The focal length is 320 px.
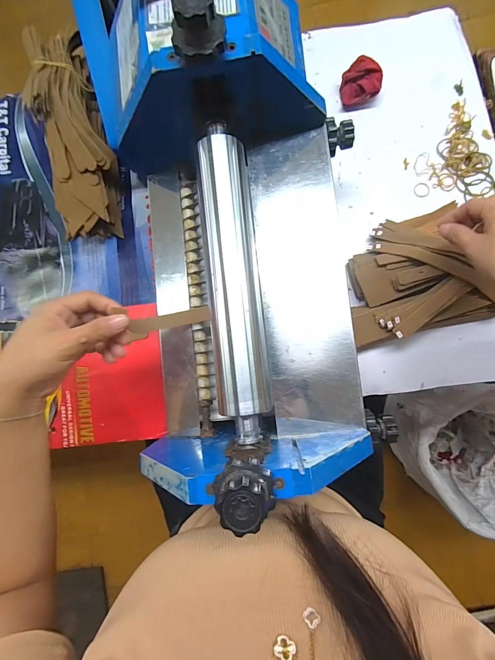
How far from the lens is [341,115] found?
49.1 centimetres

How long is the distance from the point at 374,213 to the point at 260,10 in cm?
27.7

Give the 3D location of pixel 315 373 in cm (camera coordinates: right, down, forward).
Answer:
(7.0, 4.5, 32.8)

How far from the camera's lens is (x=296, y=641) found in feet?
0.608

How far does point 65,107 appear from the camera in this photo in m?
0.412

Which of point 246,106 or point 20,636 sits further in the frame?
point 246,106

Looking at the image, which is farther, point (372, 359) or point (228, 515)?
point (372, 359)

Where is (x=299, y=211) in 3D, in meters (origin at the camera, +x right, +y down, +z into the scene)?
(0.057, -0.129, 0.345)

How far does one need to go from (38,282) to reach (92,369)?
0.167m

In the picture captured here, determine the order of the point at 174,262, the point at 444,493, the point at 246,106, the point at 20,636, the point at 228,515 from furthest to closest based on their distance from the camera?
the point at 444,493 → the point at 174,262 → the point at 246,106 → the point at 20,636 → the point at 228,515

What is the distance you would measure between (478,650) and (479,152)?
0.562 metres

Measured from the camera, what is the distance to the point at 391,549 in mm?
227

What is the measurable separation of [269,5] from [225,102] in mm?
109

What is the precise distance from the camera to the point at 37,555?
0.296 m

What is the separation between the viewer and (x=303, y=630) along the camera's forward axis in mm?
190

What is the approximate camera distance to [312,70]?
49.7 centimetres

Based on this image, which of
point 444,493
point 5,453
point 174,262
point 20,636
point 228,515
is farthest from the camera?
point 444,493

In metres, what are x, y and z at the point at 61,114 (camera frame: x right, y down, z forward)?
(-0.242, -0.280, 0.413)

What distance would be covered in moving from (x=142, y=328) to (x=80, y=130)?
290 mm

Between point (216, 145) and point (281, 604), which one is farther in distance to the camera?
point (216, 145)

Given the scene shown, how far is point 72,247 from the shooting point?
0.499 meters

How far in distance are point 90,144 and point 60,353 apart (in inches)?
12.31

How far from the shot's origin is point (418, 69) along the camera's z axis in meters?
0.484
